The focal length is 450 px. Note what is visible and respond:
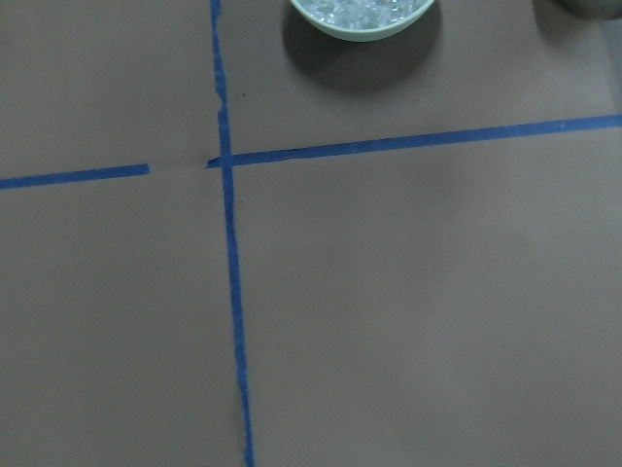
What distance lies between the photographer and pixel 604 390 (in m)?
0.355

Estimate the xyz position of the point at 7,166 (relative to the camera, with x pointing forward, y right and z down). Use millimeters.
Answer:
(422, -288, -61)

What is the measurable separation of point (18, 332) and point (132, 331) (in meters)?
0.112

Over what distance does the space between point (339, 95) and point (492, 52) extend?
0.130 metres

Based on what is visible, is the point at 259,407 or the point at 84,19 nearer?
the point at 259,407

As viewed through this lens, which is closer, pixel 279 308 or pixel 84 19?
pixel 279 308

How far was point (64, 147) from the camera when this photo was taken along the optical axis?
16.38 inches

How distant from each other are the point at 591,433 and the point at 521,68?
299mm

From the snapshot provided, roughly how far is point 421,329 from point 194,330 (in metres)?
0.195

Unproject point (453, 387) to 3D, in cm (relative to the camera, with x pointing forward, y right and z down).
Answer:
(36.8, 11.6, 12.7)

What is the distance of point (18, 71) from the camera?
16.69 inches

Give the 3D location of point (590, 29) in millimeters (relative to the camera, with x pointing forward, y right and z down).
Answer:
(363, 226, -164)

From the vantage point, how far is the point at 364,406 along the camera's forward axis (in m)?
0.376

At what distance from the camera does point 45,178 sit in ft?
1.371

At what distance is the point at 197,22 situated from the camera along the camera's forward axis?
15.91 inches

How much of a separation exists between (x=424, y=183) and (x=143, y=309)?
270 mm

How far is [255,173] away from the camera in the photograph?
394 mm

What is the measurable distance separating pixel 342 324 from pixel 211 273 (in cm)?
12.3

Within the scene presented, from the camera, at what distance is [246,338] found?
0.390 m

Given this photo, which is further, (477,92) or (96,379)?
(96,379)

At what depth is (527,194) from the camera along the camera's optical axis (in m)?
0.366
